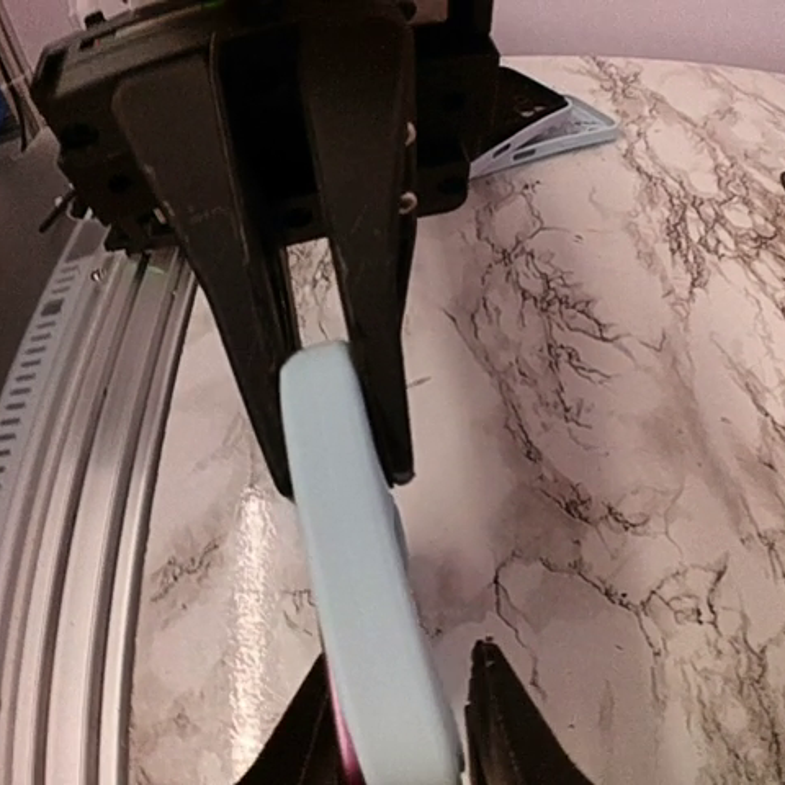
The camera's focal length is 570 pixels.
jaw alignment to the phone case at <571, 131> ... 12.9 cm to the right and 9.4 cm up
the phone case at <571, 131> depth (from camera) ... 38.7 cm
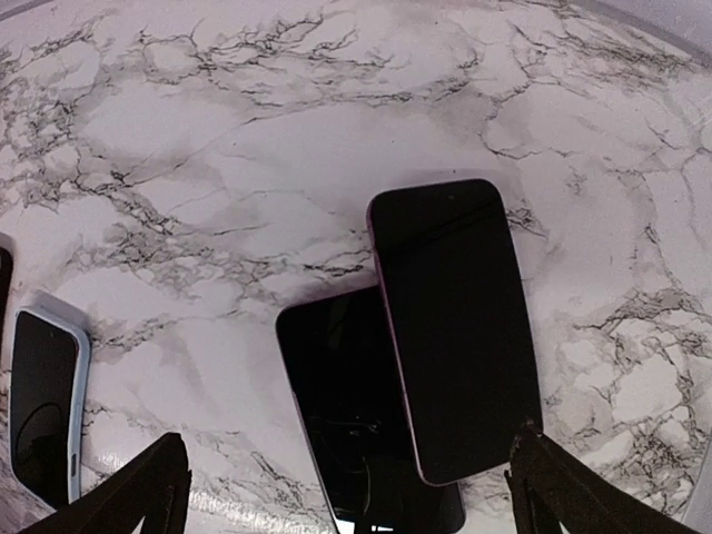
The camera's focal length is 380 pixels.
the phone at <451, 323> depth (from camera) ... 17.3 cm
